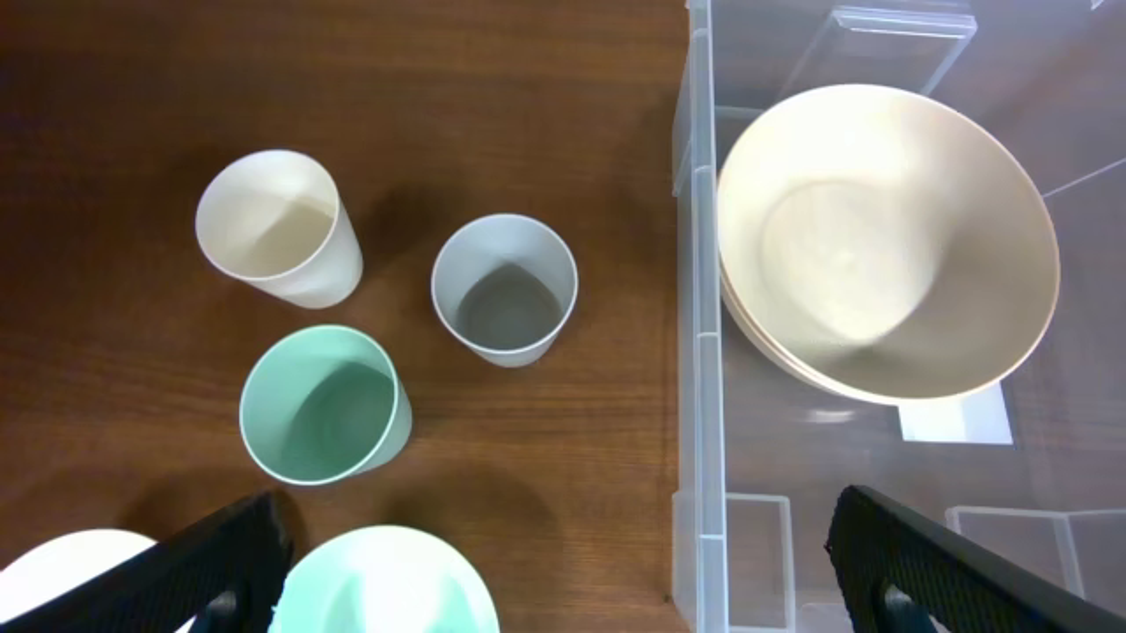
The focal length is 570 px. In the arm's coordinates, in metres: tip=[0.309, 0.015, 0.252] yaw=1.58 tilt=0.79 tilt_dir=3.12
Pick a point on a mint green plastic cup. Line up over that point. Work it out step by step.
Mint green plastic cup: pixel (326, 407)
Where the gripper would land: (550, 514)
Gap right in the image ≈ -0.138 m
Gap up in the image ≈ 0.061 m
Image right, in the arm's axes = (cos(yaw), sin(yaw)) = (cos(1.58), sin(1.58)) = (-0.009, 1.000)
Image up, in the arm's axes = (-sin(yaw), cos(yaw)) = (-1.000, -0.009)
Move = gap right · image right + gap up · image up = -0.138 · (-0.009, 1.000) + 0.061 · (-1.000, -0.009) = (-0.060, -0.139) m
Goal = tip + move = (0.309, 0.015) + (-0.060, -0.139) = (0.249, -0.124) m
Length of the move = √((-0.060)² + (-0.139)²) = 0.151 m
Already lined up (within 0.02 m)? 0.151 ≥ 0.02, so no
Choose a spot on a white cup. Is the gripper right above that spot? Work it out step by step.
White cup: pixel (275, 236)
Where the gripper would land: (550, 514)
Gap right in the image ≈ -0.177 m
Gap up in the image ≈ 0.164 m
Image right, in the arm's axes = (cos(yaw), sin(yaw)) = (cos(1.58), sin(1.58)) = (-0.009, 1.000)
Image up, in the arm's axes = (-sin(yaw), cos(yaw)) = (-1.000, -0.009)
Move = gap right · image right + gap up · image up = -0.177 · (-0.009, 1.000) + 0.164 · (-1.000, -0.009) = (-0.162, -0.178) m
Goal = tip + move = (0.309, 0.015) + (-0.162, -0.178) = (0.147, -0.163) m
Length of the move = √((-0.162)² + (-0.178)²) = 0.241 m
Lined up (within 0.02 m)? 0.241 ≥ 0.02, so no
